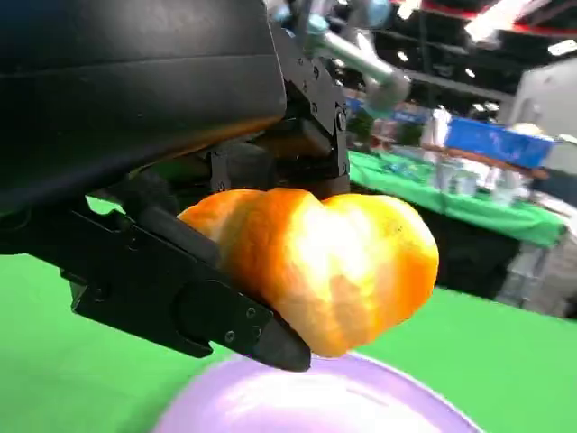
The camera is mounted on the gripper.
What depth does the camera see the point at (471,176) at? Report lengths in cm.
81.6 centimetres

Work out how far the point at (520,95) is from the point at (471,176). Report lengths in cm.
77.1 centimetres

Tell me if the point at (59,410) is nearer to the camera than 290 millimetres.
yes

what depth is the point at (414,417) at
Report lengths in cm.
22.4 centimetres

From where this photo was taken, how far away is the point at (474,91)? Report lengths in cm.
393.2 centimetres

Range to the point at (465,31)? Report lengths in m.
3.791 metres

